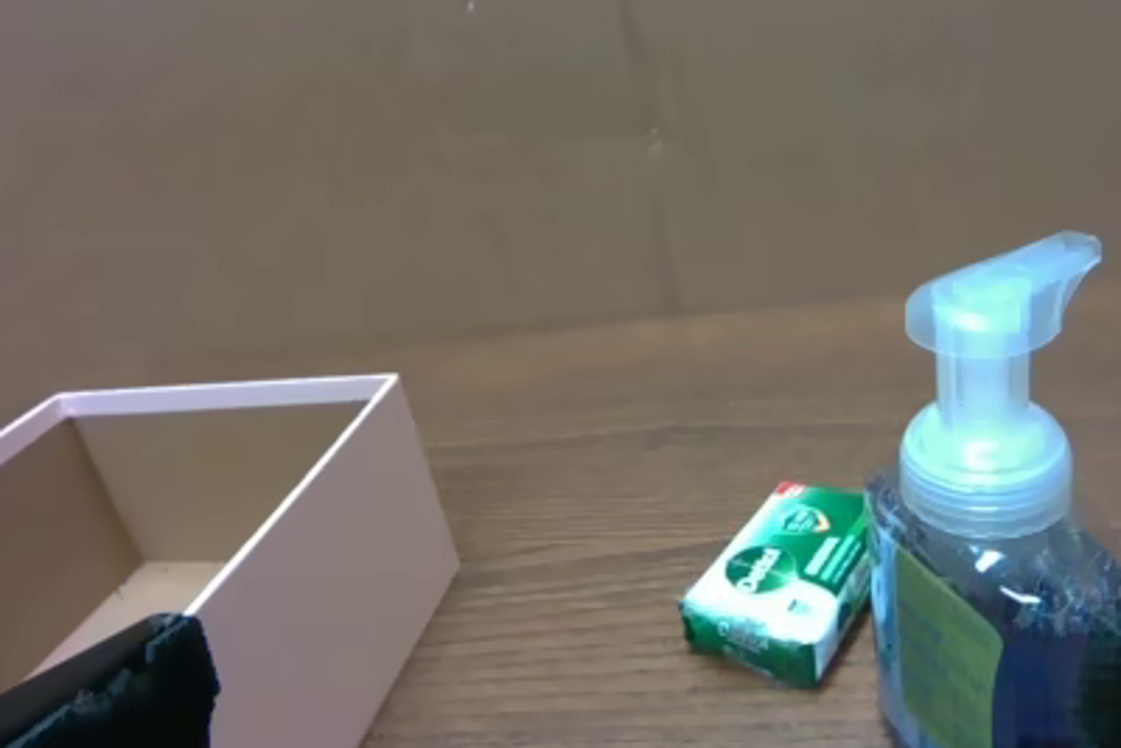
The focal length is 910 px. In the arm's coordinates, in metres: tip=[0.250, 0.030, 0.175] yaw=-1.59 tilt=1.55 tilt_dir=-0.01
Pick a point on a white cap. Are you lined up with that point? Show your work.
White cap: at (985, 444)
Spot straight below the gripper: below the picture
Error right in the picture: about 0.077 m
Error up in the picture: about 0.119 m
Picture right, in the arm's axes = (cos(yaw), sin(yaw)) = (cos(-1.59), sin(-1.59)) = (-0.019, -1.000)
Picture up, in the arm's axes = (-sin(yaw), cos(yaw)) = (1.000, -0.019)
Move = error right * picture right + error up * picture up = 0.077 * (-0.019, -1.000) + 0.119 * (1.000, -0.019) = (0.118, -0.079) m
Goal = tip + move = (0.250, 0.030) + (0.118, -0.079) = (0.368, -0.049) m
Distance to move = sqrt(0.118^2 + (-0.079)^2) = 0.142 m
Lined up (within 0.02 m)? 0.142 >= 0.02, so no
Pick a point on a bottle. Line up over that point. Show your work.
Bottle: at (996, 581)
Spot straight below the gripper: below the picture
Error right in the picture: about 0.074 m
Error up in the picture: about 0.104 m
Picture right, in the arm's axes = (cos(yaw), sin(yaw)) = (cos(-1.59), sin(-1.59)) = (-0.019, -1.000)
Picture up, in the arm's axes = (-sin(yaw), cos(yaw)) = (1.000, -0.019)
Move = error right * picture right + error up * picture up = 0.074 * (-0.019, -1.000) + 0.104 * (1.000, -0.019) = (0.103, -0.076) m
Goal = tip + move = (0.250, 0.030) + (0.103, -0.076) = (0.353, -0.046) m
Distance to move = sqrt(0.103^2 + (-0.076)^2) = 0.128 m
Lined up already (within 0.02 m)? 0.128 >= 0.02, so no
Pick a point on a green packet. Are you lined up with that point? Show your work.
Green packet: at (772, 603)
Spot straight below the gripper: below the picture
Error right in the picture: about 0.022 m
Error up in the picture: about 0.187 m
Picture right, in the arm's axes = (cos(yaw), sin(yaw)) = (cos(-1.59), sin(-1.59)) = (-0.019, -1.000)
Picture up, in the arm's axes = (-sin(yaw), cos(yaw)) = (1.000, -0.019)
Move = error right * picture right + error up * picture up = 0.022 * (-0.019, -1.000) + 0.187 * (1.000, -0.019) = (0.187, -0.026) m
Goal = tip + move = (0.250, 0.030) + (0.187, -0.026) = (0.437, 0.004) m
Distance to move = sqrt(0.187^2 + (-0.026)^2) = 0.189 m
Lined up (within 0.02 m)? 0.189 >= 0.02, so no
